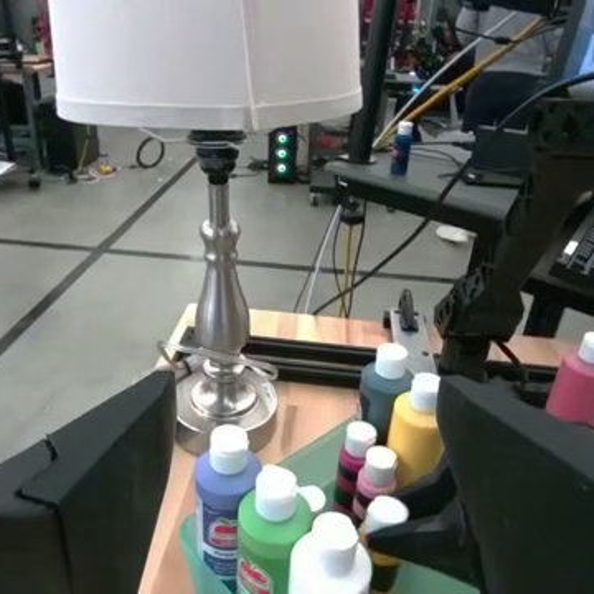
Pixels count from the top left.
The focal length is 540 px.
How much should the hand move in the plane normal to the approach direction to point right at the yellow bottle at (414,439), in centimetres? 11.9 cm right, then 20.7 cm down
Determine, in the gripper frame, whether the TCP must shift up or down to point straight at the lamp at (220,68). up
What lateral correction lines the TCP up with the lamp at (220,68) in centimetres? 3.7 cm left
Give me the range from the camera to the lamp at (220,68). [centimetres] approx. 34.4 cm
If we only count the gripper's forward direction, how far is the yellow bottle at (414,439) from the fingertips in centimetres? approx. 28.7 cm
